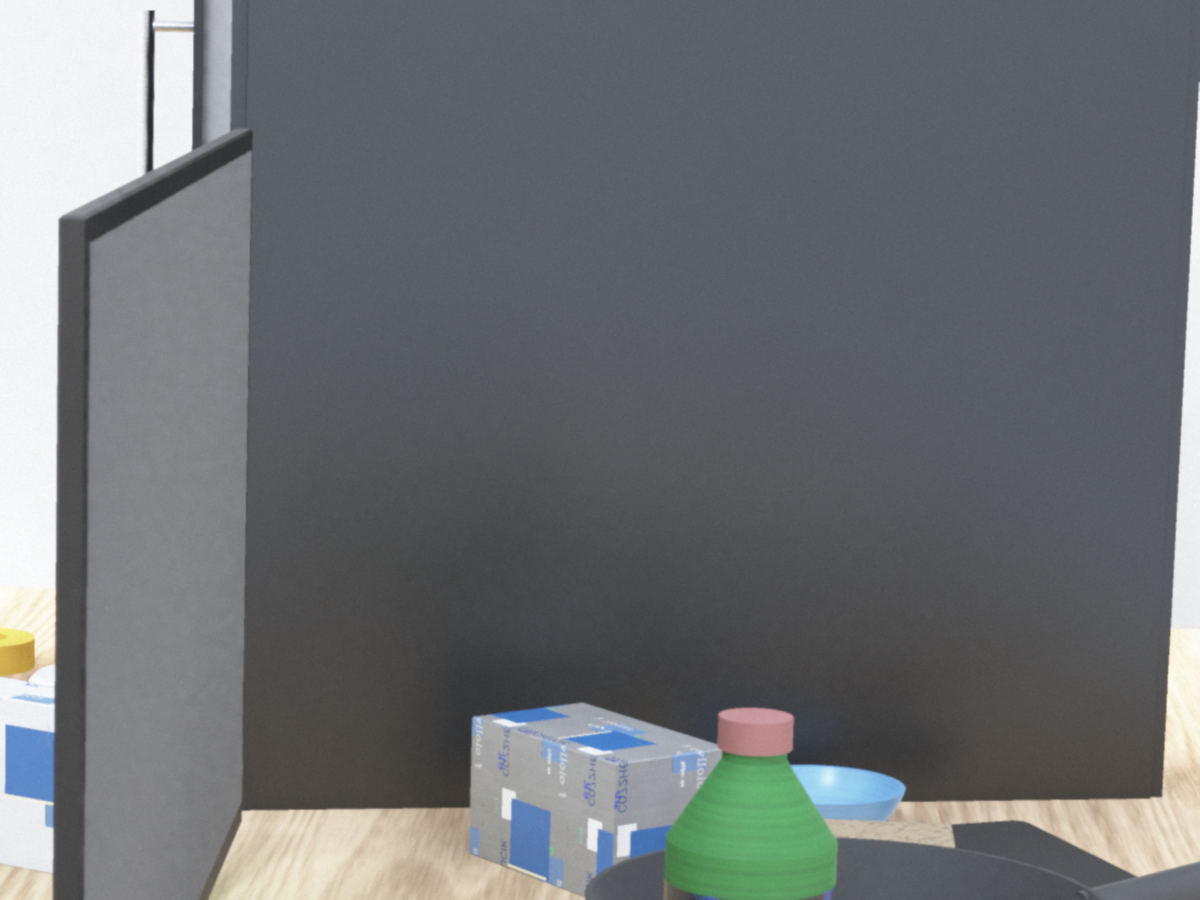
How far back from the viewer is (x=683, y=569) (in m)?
1.979

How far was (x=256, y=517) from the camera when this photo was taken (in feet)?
6.344

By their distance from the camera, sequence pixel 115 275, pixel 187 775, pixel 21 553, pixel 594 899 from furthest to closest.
1. pixel 21 553
2. pixel 594 899
3. pixel 187 775
4. pixel 115 275

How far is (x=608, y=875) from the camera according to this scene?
65.84 inches

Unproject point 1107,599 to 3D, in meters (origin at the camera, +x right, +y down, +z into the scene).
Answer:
(0.283, 0.083, 2.024)

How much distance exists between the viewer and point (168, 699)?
1.330m

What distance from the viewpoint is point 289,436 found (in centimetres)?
193.1

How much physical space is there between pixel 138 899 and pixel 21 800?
574 mm

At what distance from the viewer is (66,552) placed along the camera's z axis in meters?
1.100

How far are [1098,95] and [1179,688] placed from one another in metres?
0.522

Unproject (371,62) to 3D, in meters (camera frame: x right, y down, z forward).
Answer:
(-0.120, -0.204, 1.910)

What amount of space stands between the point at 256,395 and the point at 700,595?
0.267 meters

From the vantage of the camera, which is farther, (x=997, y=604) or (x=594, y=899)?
(x=997, y=604)

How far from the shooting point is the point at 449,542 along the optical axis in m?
1.954

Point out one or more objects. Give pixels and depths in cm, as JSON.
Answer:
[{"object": "bottle", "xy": [751, 822], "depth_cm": 142.9}]

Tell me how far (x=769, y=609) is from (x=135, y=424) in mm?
822

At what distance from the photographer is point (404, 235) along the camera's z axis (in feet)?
6.318

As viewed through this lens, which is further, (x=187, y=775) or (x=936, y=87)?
(x=936, y=87)
